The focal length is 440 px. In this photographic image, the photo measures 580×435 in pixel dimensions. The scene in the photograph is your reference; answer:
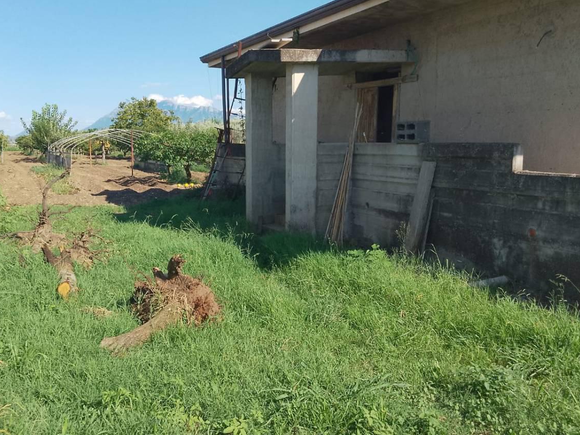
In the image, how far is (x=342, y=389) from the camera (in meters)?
3.27

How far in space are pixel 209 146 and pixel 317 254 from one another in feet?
42.2

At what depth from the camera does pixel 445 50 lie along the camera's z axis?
707 centimetres

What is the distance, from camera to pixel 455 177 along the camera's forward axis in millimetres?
5658

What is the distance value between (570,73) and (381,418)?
5169mm

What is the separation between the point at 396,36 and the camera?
7937mm

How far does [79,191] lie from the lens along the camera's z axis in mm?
13531

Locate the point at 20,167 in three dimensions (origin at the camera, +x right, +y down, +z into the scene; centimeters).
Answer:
(-1403, -262, 2257)

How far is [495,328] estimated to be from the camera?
3924mm

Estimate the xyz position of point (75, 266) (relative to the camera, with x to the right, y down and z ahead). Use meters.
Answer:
(-2.86, 0.65, 5.85)

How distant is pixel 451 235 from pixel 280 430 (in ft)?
12.4

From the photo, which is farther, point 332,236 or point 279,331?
point 332,236

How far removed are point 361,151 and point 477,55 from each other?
228 centimetres

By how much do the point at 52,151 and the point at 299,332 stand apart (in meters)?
22.5

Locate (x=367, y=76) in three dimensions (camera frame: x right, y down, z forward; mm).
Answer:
(1592, -2922, 8880)

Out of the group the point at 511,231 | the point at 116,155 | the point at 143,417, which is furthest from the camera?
the point at 116,155

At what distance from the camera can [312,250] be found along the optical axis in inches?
241

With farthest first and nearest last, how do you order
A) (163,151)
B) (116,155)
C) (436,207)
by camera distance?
(116,155) → (163,151) → (436,207)

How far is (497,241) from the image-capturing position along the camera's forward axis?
520 centimetres

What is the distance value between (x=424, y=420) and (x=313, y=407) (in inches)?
29.1

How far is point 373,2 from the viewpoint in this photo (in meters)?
6.73

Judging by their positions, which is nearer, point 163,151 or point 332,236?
point 332,236

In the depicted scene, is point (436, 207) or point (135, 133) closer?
point (436, 207)
